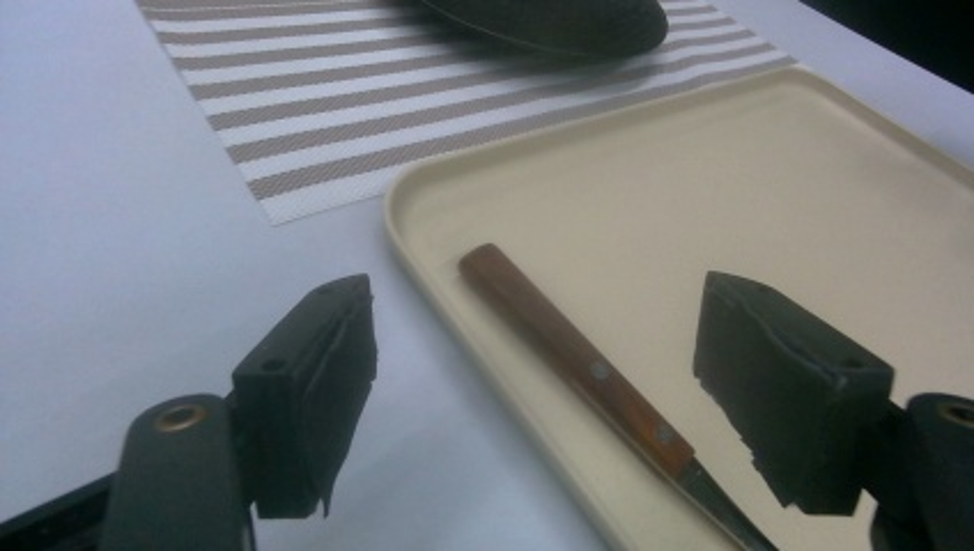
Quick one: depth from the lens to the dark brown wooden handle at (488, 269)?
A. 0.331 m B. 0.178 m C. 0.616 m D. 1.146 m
B
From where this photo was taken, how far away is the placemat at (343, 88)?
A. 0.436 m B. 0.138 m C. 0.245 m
C
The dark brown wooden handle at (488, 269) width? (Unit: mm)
15 mm
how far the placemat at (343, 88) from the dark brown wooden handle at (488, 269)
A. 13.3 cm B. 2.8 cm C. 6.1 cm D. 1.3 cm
A
